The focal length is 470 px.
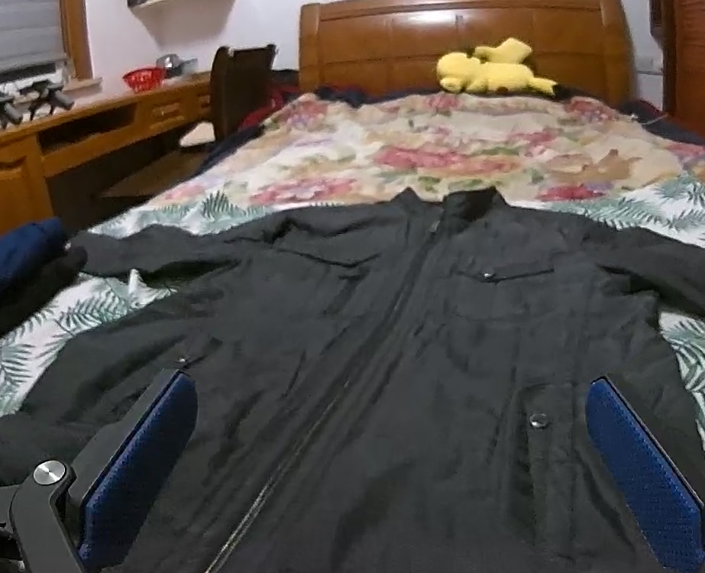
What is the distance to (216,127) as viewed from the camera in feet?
4.773

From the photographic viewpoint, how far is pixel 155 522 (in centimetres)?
24.5

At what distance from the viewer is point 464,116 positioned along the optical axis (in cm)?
149.5

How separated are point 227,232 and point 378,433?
0.456 m

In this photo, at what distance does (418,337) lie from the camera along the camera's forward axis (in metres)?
0.422

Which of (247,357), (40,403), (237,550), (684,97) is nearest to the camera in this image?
(237,550)

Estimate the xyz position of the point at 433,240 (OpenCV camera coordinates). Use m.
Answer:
(0.108, -0.061, 0.619)

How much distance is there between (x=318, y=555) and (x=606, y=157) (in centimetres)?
97.7

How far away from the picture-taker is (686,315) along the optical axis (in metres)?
0.387

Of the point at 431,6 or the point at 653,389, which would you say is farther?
the point at 431,6

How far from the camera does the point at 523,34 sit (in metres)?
1.659

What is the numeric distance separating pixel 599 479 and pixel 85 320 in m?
0.545

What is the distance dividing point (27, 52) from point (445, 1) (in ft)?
5.971

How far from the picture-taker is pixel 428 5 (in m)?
1.743

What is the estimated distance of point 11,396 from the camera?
369mm

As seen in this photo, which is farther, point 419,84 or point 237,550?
point 419,84

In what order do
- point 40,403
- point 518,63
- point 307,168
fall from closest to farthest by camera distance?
1. point 40,403
2. point 307,168
3. point 518,63

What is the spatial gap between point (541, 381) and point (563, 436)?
0.060 m

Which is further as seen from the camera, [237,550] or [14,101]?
[14,101]

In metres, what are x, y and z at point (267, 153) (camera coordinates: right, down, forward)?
(-0.253, -0.385, 1.323)

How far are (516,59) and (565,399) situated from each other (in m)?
1.722

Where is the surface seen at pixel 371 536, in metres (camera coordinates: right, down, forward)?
(0.008, 0.136, 0.229)

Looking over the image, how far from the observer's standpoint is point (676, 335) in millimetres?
366
